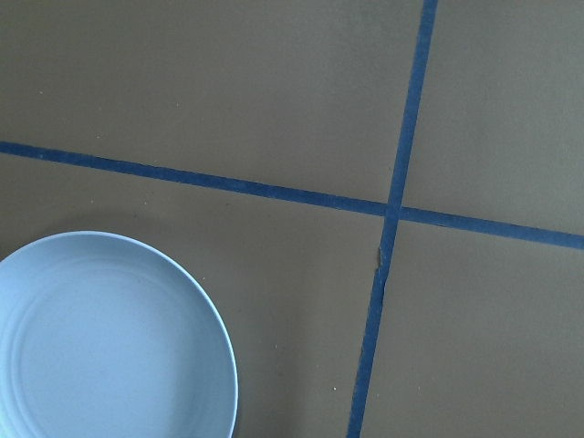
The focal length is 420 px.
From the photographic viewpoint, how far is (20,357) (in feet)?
1.092

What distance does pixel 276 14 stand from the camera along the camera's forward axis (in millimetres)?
327

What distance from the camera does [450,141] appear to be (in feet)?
1.030

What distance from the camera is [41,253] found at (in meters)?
0.318

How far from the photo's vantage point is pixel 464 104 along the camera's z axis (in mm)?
313

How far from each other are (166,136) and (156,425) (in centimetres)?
22.8

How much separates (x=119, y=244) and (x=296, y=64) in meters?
0.191

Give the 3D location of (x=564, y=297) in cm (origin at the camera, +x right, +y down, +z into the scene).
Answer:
(19.7, 5.8, 30.6)

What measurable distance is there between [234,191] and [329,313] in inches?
4.73

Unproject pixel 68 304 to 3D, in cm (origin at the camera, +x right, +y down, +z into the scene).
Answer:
(-17.7, 6.9, 33.3)

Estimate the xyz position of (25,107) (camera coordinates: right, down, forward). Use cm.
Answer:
(-22.1, -9.1, 34.7)

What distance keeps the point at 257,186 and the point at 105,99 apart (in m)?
0.144

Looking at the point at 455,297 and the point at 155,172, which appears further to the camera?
the point at 155,172

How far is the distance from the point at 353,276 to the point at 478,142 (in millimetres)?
135

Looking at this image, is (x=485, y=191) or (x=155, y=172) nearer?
(x=485, y=191)

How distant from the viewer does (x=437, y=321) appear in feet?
1.033

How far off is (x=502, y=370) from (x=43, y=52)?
43.9 centimetres

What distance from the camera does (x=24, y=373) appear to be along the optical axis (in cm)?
33.3

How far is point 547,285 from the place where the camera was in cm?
30.7

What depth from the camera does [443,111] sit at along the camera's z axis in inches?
12.38
